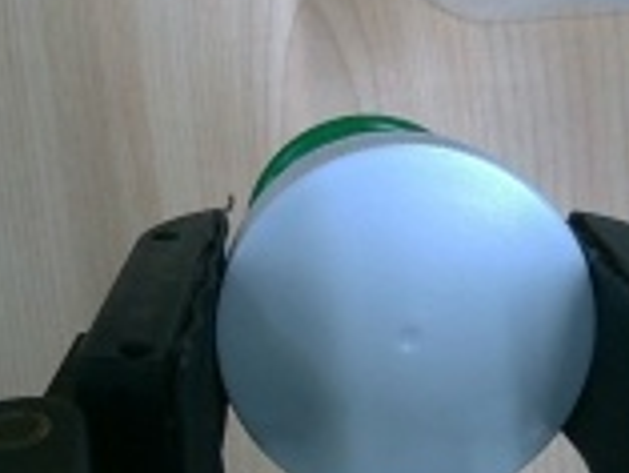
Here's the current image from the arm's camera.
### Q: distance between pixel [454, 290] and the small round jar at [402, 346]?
0.7 cm

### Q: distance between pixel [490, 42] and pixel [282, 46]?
5.9 cm

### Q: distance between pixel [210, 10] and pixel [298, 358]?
17.0 cm

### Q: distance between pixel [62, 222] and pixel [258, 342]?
17.0 cm

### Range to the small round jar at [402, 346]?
8.5 cm

